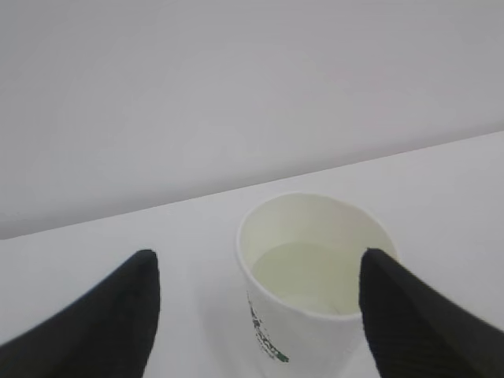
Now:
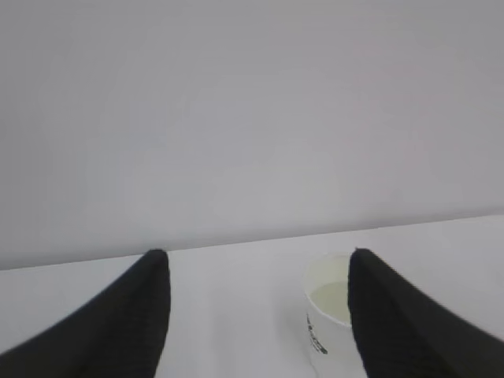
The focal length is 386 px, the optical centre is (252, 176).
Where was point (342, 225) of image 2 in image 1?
[279, 173]
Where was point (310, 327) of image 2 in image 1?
[257, 323]
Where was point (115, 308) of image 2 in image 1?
on the gripper
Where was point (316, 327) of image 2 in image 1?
[265, 320]
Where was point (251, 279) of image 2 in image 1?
[162, 259]
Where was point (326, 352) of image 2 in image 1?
[286, 359]
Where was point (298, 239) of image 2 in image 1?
[226, 197]
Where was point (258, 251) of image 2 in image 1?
[171, 219]
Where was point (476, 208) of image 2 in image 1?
[431, 137]
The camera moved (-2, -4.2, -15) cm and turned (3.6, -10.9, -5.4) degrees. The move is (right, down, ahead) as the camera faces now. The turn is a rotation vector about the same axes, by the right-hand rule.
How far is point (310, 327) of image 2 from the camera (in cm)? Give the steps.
In image 1: (257, 323)
Lens distortion: small
Without the rotation = (257, 323) rotated by (-3.6, 10.9, 5.4) degrees = (317, 358)
Disparity in y = 358 - 327 = 31 px
Pixels from centre = 358 - 176 = 182 px
Depth = (focal length × move down - pixels from centre × move ahead) / disparity = (386 × (-4.2) - 182 × (-15)) / 31 = (-1621.2 - (-2730)) / 31 = 1108.8 / 31 = 35.8 cm
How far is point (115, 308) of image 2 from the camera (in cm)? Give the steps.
In image 1: it moves with the camera, so can't triangulate
Estimated depth ≈ 8.2 cm
